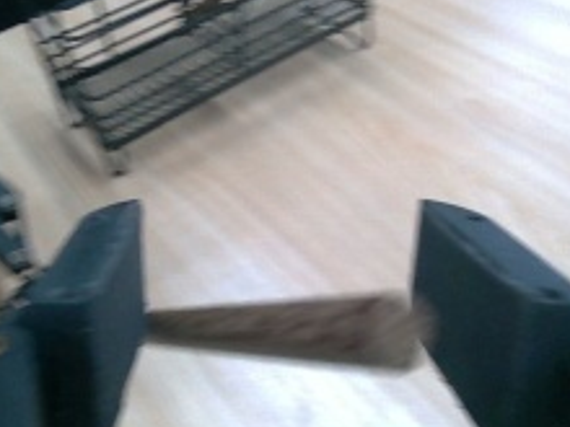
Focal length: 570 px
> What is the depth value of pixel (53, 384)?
Approx. 7.2 cm
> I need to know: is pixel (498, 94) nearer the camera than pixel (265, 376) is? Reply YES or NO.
NO
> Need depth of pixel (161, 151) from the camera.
Approx. 34.6 cm
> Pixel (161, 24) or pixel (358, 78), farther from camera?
Pixel (161, 24)
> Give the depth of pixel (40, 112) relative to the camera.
Approx. 38.2 cm
